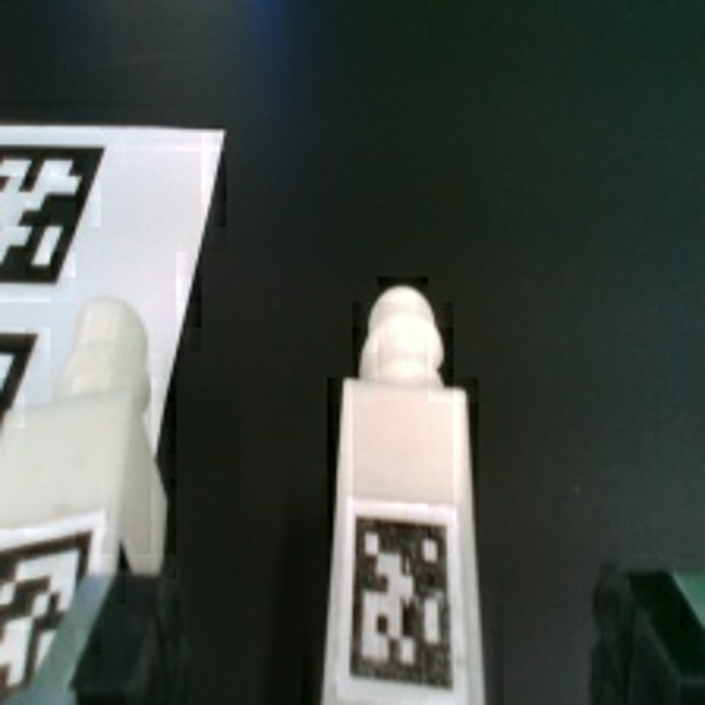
Q1. Guess how far point x=7, y=549 is from the lens. Give it in cm.
A1. 10.3

Q2. Checking: how far is point x=42, y=407 from my camera right now? Give it in cm.
A2. 11.9

Q3. Which is further into the scene, point x=354, y=203 or point x=17, y=51?
A3. point x=17, y=51

Q4. How far is point x=322, y=212 from where the picture was taken? Give it in cm.
A4. 19.6

